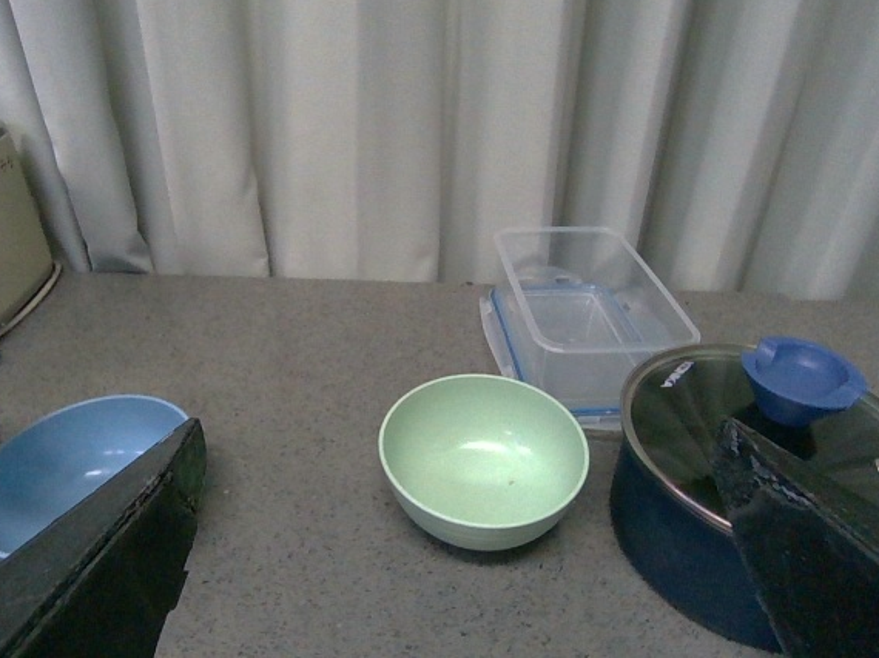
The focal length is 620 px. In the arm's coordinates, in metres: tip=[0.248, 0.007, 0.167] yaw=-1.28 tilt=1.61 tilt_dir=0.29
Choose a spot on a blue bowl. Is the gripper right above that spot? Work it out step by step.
Blue bowl: at (79, 446)
Going straight down, the gripper lands: below the picture
Offset right in the picture ≈ -0.237 m
Offset up in the picture ≈ 0.250 m
Picture right, in the arm's axes = (cos(yaw), sin(yaw)) = (cos(-1.28), sin(-1.28)) = (0.287, -0.958)
Picture up, in the arm's axes = (-sin(yaw), cos(yaw)) = (0.958, 0.287)
Move = offset right × picture right + offset up × picture up = -0.237 × (0.287, -0.958) + 0.250 × (0.958, 0.287) = (0.171, 0.299) m
Goal = tip + move = (0.248, 0.007) + (0.171, 0.299) = (0.419, 0.306) m
Distance to move = √(0.171² + 0.299²) = 0.344 m
Lined up (within 0.02 m)? 0.344 ≥ 0.02, so no
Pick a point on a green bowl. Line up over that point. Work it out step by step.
Green bowl: at (483, 456)
Going straight down, the gripper lands: below the picture
Offset right in the picture ≈ 0.047 m
Offset up in the picture ≈ 0.259 m
Picture right, in the arm's axes = (cos(yaw), sin(yaw)) = (cos(-1.28), sin(-1.28)) = (0.287, -0.958)
Picture up, in the arm's axes = (-sin(yaw), cos(yaw)) = (0.958, 0.287)
Move = offset right × picture right + offset up × picture up = 0.047 × (0.287, -0.958) + 0.259 × (0.958, 0.287) = (0.262, 0.029) m
Goal = tip + move = (0.248, 0.007) + (0.262, 0.029) = (0.510, 0.036) m
Distance to move = √(0.262² + 0.029²) = 0.264 m
Lined up before the move (within 0.02 m)? 0.264 ≥ 0.02, so no
